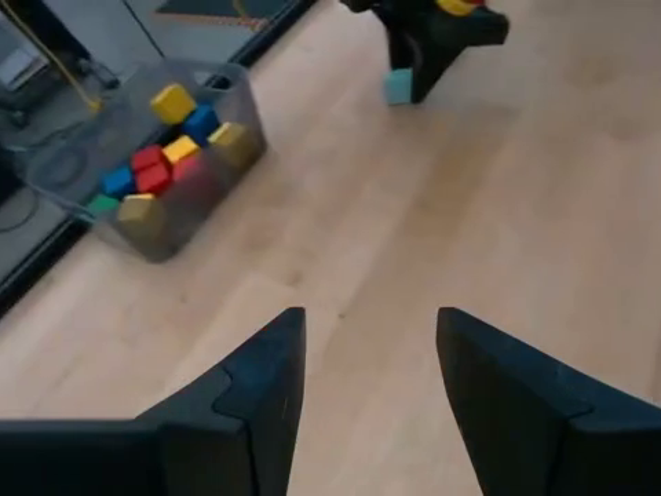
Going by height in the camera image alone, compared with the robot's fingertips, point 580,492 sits lower.
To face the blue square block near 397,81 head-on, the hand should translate 2.4 inches right and 2.5 inches up.
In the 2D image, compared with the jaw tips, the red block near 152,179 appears higher.
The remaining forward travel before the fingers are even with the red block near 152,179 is 13.2 inches.
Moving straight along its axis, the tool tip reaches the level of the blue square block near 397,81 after 15.4 inches.
